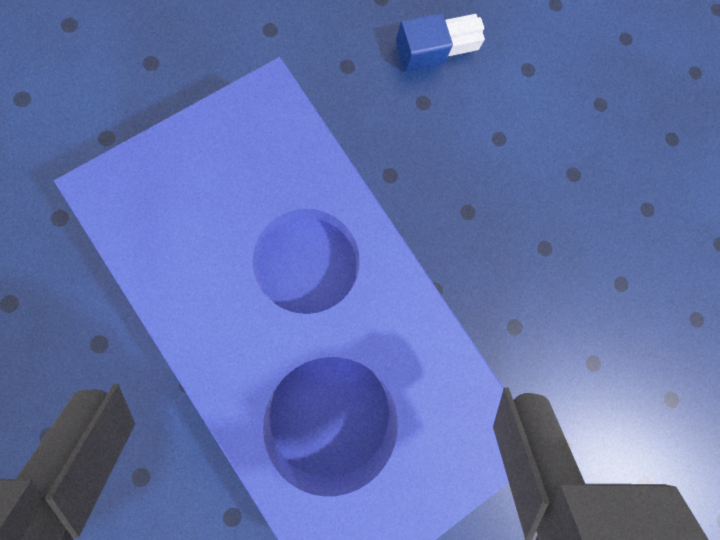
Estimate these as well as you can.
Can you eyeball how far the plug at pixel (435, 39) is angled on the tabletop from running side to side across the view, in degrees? approximately 16 degrees
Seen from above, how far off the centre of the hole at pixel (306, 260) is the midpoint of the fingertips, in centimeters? approximately 3.8 centimeters
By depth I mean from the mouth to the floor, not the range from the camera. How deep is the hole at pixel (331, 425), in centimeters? approximately 1.7 centimeters
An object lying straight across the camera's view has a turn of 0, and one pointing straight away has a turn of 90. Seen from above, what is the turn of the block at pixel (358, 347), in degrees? approximately 56 degrees
